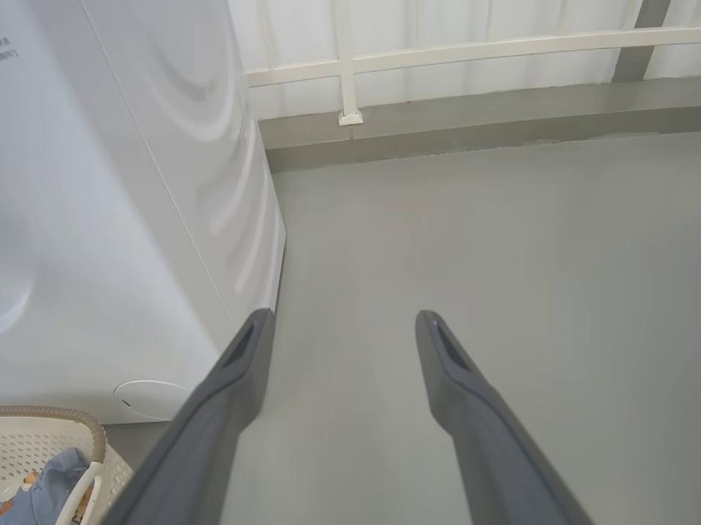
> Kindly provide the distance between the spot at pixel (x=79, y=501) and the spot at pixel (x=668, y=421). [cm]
60.9
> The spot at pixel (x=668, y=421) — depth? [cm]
41.7
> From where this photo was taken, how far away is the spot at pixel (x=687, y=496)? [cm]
36.1
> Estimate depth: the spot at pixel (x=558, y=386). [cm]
46.2
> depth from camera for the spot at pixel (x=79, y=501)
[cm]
28.1
